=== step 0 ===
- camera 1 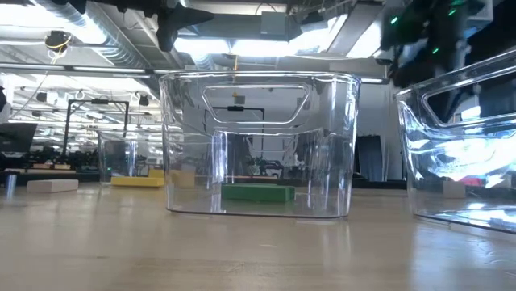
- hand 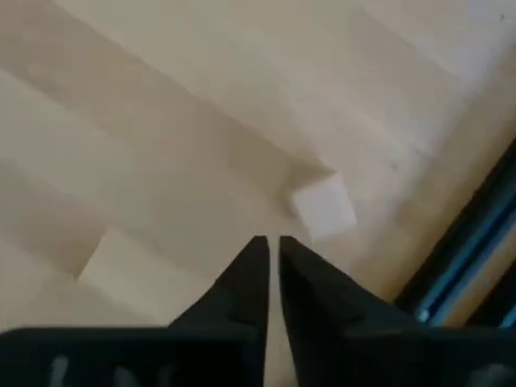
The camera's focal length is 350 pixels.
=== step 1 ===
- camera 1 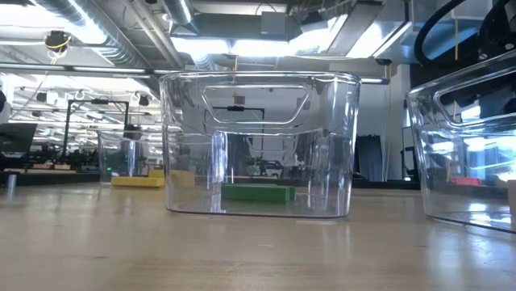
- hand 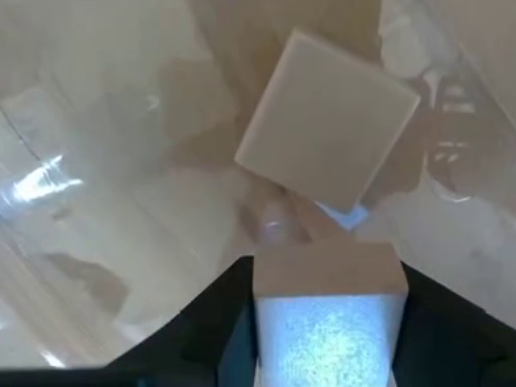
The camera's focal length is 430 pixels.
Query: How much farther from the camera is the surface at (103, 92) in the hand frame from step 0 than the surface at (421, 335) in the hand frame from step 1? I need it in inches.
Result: 4.6 inches
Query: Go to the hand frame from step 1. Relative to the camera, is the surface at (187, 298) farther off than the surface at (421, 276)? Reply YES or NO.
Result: YES
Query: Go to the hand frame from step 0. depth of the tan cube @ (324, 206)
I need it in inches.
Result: ~8.2 inches
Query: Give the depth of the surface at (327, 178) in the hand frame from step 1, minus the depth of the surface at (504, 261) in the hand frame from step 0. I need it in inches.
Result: -4.1 inches
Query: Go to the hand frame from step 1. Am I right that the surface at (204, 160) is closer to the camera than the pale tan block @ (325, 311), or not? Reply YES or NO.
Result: NO
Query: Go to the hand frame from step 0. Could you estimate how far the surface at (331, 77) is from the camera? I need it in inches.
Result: ~7.8 inches
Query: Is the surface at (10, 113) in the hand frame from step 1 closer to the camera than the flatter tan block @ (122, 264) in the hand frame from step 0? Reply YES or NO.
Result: YES
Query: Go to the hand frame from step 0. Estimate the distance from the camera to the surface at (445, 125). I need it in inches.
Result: ~8.0 inches
